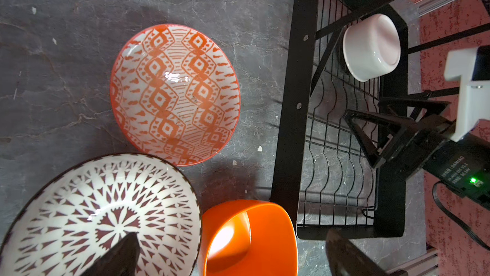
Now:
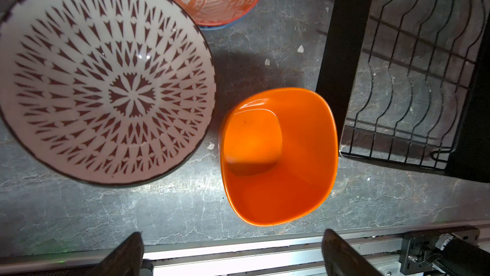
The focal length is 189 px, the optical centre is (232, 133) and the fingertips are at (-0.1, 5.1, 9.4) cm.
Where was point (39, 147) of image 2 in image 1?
out of view
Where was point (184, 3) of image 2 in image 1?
[167, 134]
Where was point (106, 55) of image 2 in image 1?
[96, 198]
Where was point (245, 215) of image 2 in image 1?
out of view
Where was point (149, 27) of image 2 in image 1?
[141, 172]
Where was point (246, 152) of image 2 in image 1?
[221, 246]
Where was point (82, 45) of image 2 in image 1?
[76, 197]
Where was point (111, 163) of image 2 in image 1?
out of view
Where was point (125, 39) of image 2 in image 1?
[116, 182]
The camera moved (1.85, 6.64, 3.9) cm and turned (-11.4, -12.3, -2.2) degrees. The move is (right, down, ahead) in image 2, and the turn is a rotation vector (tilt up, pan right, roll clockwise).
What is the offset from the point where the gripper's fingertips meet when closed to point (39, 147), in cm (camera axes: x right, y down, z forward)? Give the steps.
Same point in image 1: out of view, so can't triangulate
Depth by eye ~ 10.0 cm
Right of the camera = (x - centre x) * depth / focal length = (39 - 232) * 10.0 / 189 = -10.2 cm
Down from the camera = (y - centre y) * depth / focal length = (147 - 133) * 10.0 / 189 = 0.7 cm
From the fingertips = (right, down, depth) - fingertips = (-10.2, 0.7, 10.0) - (-0.1, 5.1, 9.4) = (-10.1, -4.4, 0.6) cm
Between the fingers? no
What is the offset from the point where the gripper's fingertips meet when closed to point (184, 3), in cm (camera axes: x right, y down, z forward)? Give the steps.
Same point in image 1: (167, 134)
Lens distortion: small, but non-square pixels can throw off triangulation
Depth by eye ~ 16.8 cm
Right of the camera ~ -4.3 cm
Down from the camera ~ -10.8 cm
From the fingertips = (right, down, depth) - fingertips = (-4.3, -10.8, 16.8) - (-0.1, 5.1, 9.4) = (-4.2, -15.9, 7.4) cm
Between the fingers? no
